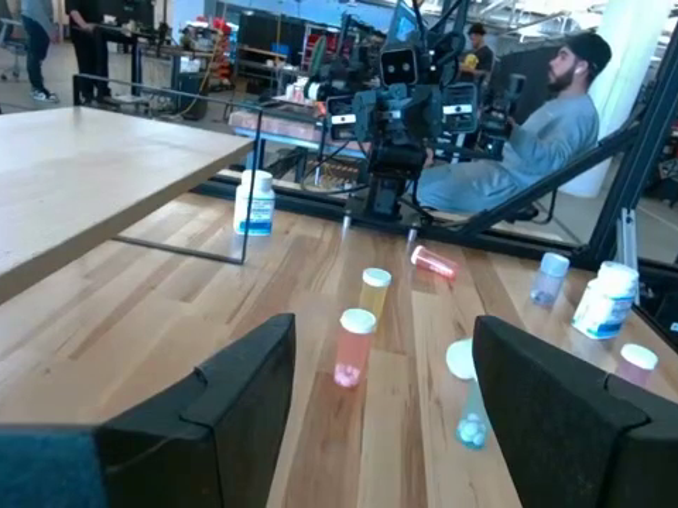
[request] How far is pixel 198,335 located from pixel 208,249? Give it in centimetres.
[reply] 18.7 cm
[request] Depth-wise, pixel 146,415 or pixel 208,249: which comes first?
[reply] pixel 146,415
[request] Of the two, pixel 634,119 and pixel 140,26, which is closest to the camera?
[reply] pixel 634,119
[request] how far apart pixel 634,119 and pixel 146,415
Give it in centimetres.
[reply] 77.4 cm
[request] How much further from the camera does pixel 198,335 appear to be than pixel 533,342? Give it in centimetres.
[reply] 31.0 cm
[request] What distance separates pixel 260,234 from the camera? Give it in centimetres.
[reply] 63.1 cm
